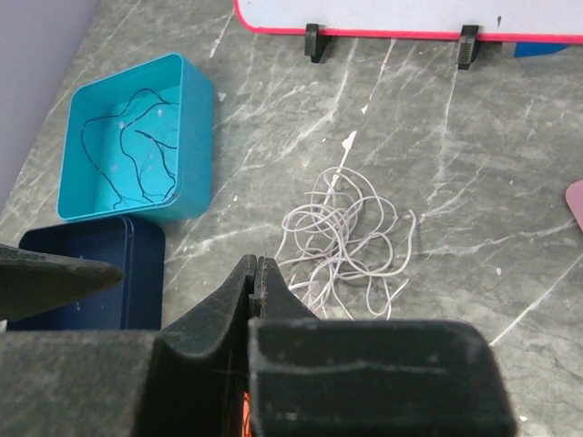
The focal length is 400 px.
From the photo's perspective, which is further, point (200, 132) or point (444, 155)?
point (200, 132)

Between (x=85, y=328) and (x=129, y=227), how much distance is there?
0.163 meters

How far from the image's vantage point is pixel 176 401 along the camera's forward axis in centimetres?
4.2

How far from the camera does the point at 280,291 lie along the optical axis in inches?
4.15

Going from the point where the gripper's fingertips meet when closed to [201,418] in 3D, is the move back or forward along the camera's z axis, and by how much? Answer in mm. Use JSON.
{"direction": "back", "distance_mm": 95}

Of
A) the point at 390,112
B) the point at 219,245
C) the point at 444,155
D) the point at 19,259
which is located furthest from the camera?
the point at 219,245

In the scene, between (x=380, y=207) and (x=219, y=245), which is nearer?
(x=380, y=207)

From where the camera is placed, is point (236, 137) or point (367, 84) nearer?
point (367, 84)

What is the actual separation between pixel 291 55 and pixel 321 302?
0.279 m

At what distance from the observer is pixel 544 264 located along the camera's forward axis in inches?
12.33

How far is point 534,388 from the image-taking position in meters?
0.297

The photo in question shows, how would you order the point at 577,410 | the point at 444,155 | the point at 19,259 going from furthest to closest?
the point at 444,155 → the point at 577,410 → the point at 19,259

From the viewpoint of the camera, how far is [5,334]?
3.3 cm

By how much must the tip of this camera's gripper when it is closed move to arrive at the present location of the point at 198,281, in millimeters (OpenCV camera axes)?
(-91, 52, 282)

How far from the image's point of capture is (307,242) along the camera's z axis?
1.285 feet

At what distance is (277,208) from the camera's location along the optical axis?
0.415 m

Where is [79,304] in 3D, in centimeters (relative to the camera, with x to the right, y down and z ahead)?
(-26.9, 10.9, 48.8)

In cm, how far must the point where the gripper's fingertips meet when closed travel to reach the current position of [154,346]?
11.4

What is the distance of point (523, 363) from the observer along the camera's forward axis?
303 mm

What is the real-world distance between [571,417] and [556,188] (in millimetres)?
169

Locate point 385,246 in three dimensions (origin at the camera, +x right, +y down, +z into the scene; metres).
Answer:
(0.085, 0.025, 0.363)

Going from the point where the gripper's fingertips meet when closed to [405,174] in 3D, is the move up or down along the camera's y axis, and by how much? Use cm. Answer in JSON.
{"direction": "up", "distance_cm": 5.9}

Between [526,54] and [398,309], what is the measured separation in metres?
0.249

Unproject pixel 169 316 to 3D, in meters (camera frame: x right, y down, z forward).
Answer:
(-0.136, 0.109, 0.434)

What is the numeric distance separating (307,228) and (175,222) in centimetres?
16.7

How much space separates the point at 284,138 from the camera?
0.431m

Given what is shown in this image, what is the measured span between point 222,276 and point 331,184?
5.90 inches
